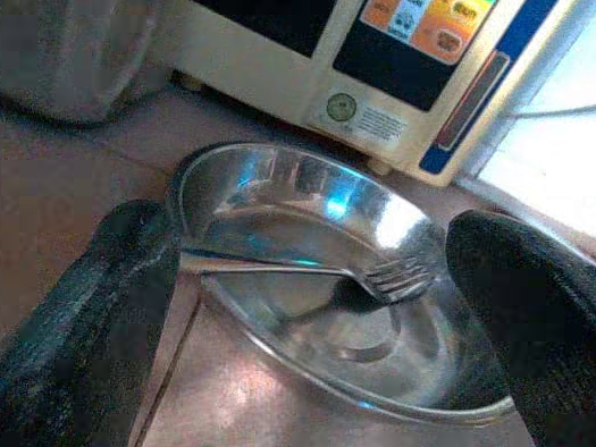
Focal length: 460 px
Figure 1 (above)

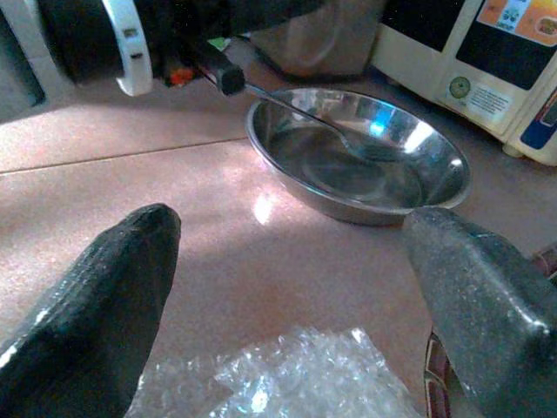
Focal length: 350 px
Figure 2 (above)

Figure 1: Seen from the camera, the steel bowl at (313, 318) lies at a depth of 190 mm.
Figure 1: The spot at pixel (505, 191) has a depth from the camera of 498 mm.
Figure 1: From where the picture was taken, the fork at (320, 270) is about 208 mm away.
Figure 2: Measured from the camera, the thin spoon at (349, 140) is 299 mm away.
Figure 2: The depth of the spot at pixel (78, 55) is 137 mm.
